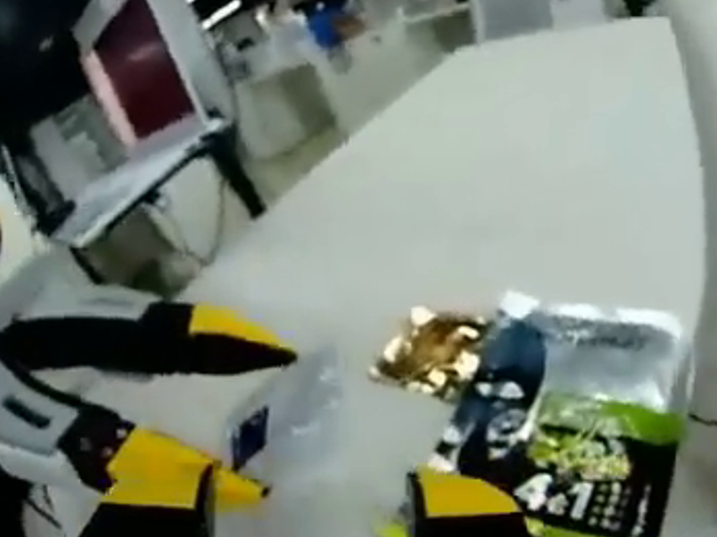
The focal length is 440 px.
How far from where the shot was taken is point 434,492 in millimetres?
94

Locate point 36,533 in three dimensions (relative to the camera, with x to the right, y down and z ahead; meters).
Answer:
(-0.496, 0.432, 0.457)

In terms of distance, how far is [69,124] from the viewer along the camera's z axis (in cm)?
352.7

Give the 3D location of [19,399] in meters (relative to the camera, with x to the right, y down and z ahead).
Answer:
(-0.120, 0.048, 0.117)

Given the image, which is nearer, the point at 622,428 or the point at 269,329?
the point at 622,428

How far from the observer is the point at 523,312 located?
24.9cm

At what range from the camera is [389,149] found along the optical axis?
1.901 feet

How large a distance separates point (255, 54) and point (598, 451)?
3.675m

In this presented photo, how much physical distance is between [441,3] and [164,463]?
2696 mm

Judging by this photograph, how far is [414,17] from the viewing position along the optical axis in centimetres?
222.9

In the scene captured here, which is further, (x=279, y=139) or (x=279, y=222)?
(x=279, y=139)

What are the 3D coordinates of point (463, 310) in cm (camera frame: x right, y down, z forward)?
(6.9, 2.7, 27.8)

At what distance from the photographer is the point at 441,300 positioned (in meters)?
0.295

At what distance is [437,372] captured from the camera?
0.802 feet

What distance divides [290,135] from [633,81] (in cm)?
325.7

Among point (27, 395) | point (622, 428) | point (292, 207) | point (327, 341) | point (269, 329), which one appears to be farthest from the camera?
point (292, 207)

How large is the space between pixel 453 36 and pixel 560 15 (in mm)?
733

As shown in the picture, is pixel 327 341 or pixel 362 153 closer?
pixel 327 341

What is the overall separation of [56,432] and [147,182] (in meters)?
0.461

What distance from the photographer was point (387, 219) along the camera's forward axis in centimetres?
42.0

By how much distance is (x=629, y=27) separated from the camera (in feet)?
2.133

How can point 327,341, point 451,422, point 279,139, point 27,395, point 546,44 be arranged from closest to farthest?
1. point 27,395
2. point 451,422
3. point 327,341
4. point 546,44
5. point 279,139

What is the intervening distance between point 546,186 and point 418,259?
0.132m
